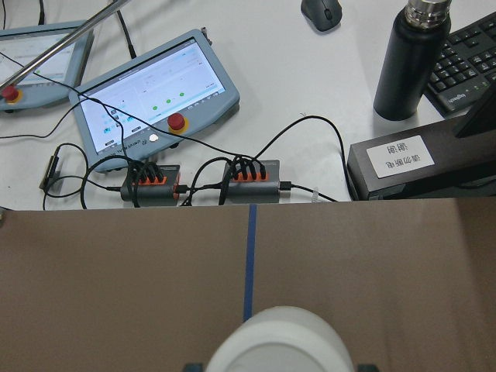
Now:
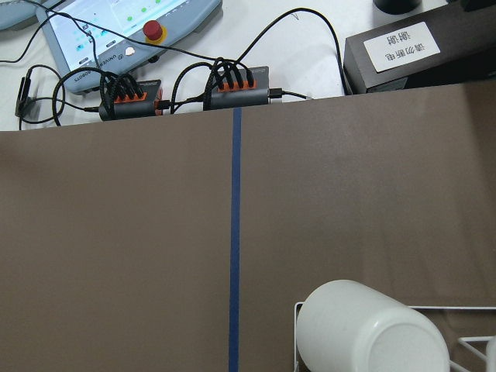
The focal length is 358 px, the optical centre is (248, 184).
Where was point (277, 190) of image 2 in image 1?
[287, 286]
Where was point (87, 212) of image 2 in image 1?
[107, 296]
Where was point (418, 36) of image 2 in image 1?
[415, 148]
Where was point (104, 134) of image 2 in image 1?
[128, 222]
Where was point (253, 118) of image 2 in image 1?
[266, 216]
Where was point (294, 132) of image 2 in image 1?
[305, 232]
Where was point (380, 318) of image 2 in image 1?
out of view
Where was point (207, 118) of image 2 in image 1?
[225, 214]
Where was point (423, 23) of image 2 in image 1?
[419, 136]
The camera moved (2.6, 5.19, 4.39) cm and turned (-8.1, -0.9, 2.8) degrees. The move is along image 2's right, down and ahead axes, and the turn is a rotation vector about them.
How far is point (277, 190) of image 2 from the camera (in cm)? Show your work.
In image 1: (287, 286)
Lens distortion: small
Without the rotation = (287, 286) rotated by (8.1, 0.9, -2.8) degrees = (295, 231)
Disparity in y = 231 − 190 = 41 px
Pixels from centre = 231 − 184 = 47 px
Depth = (focal length × move down − pixels from centre × move ahead) ÷ disparity = (358 × 5.19 − 47 × 4.39) ÷ 41 = (1858.02 − 206.33) ÷ 41 = 1651.69 ÷ 41 = 40.3 cm
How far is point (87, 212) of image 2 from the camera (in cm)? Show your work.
In image 1: (107, 296)
Lens distortion: small
Without the rotation = (107, 296) rotated by (8.1, 0.9, -2.8) degrees = (122, 248)
Disparity in y = 248 − 212 = 36 px
Pixels from centre = 248 − 184 = 64 px
Depth = (focal length × move down − pixels from centre × move ahead) ÷ disparity = (358 × 5.19 − 64 × 4.39) ÷ 36 = (1858.02 − 280.96) ÷ 36 = 1577.06 ÷ 36 = 43.8 cm
